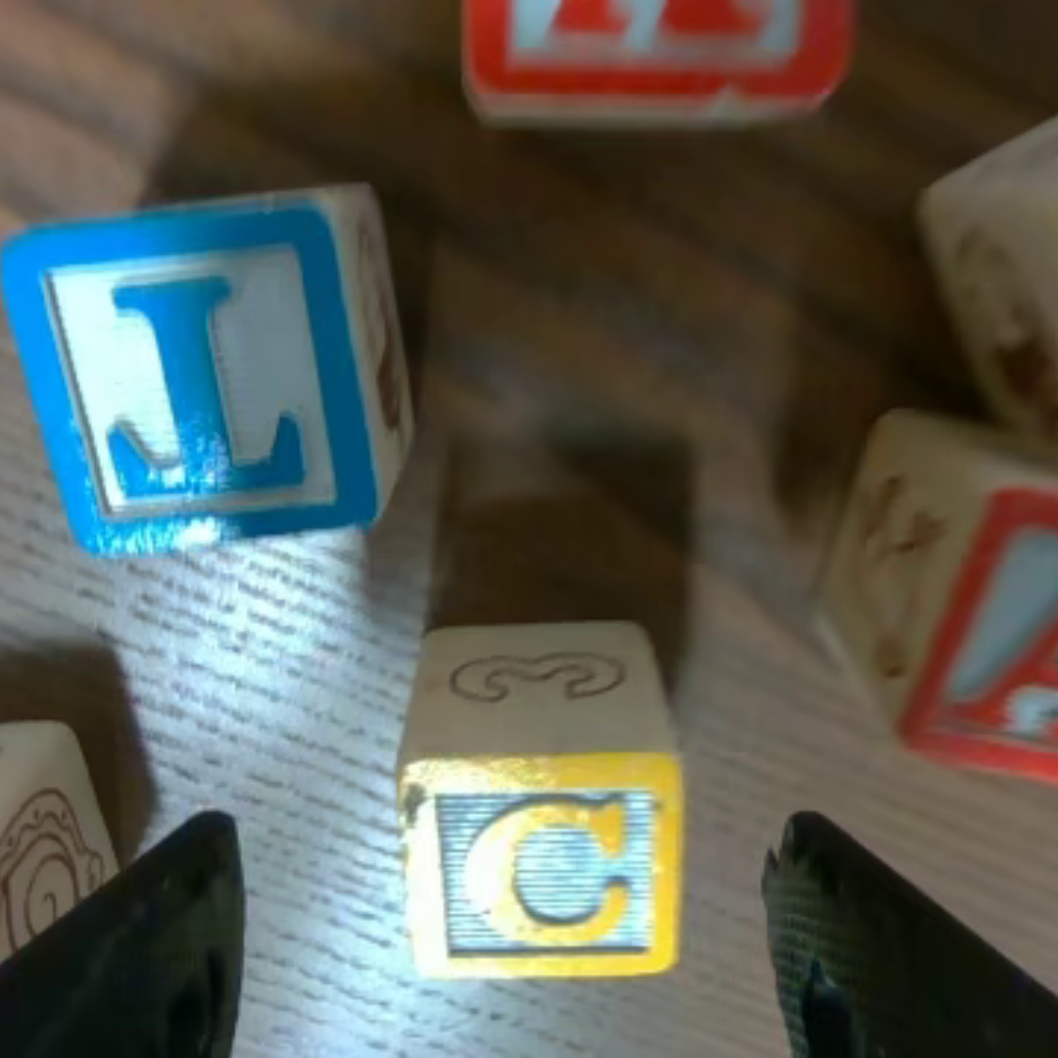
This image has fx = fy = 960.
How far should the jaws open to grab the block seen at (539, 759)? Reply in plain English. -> The real width of the block seen at (539, 759) is roughly 29mm.
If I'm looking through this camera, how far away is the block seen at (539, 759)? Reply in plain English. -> The scene depth at the block seen at (539, 759) is 98mm.
